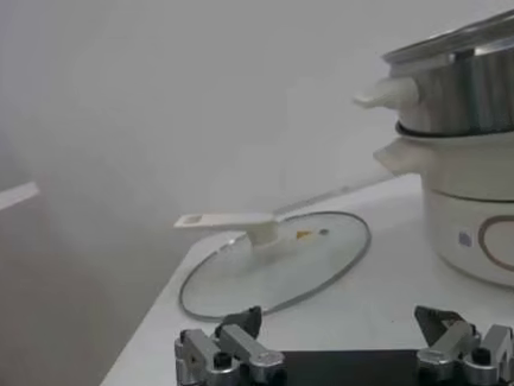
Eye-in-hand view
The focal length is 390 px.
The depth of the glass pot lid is 21.7 inches.
